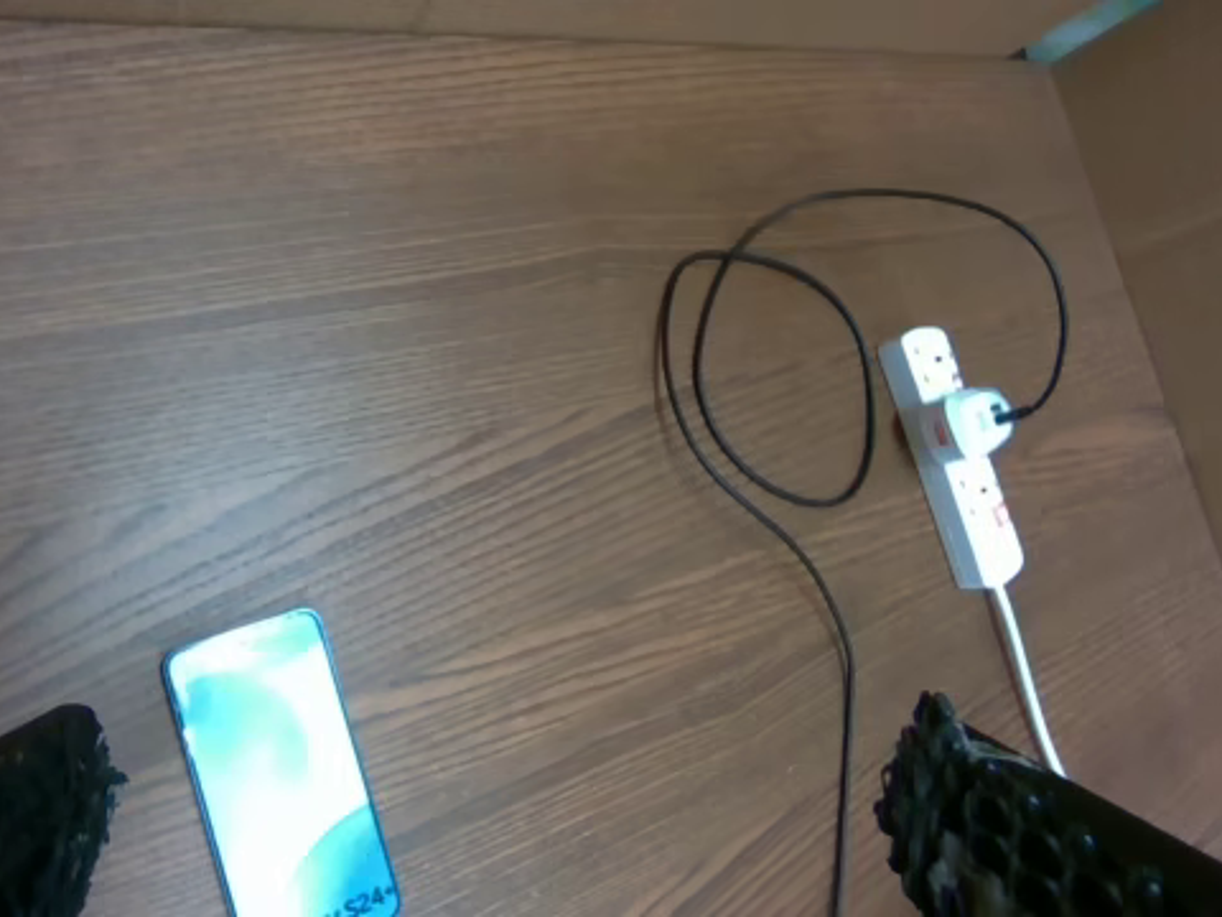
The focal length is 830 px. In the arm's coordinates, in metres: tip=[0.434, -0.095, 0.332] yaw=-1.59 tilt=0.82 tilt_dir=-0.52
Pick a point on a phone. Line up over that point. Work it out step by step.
Phone: at (283, 790)
Where the gripper would land: (185, 683)
Offset right in the picture ≈ 0.049 m
Offset up in the picture ≈ -0.050 m
Picture right, in the arm's axes = (cos(yaw), sin(yaw)) = (cos(-1.59), sin(-1.59)) = (-0.019, -1.000)
Picture up, in the arm's axes = (-sin(yaw), cos(yaw)) = (1.000, -0.019)
Move = offset right × picture right + offset up × picture up = 0.049 × (-0.019, -1.000) + (-0.050) × (1.000, -0.019) = (-0.051, -0.048) m
New position = tip + move = (0.434, -0.095) + (-0.051, -0.048) = (0.383, -0.143) m
Length of the move = √((-0.051)² + (-0.048)²) = 0.070 m
Lined up to begin with (within 0.02 m)? 0.070 ≥ 0.02, so no
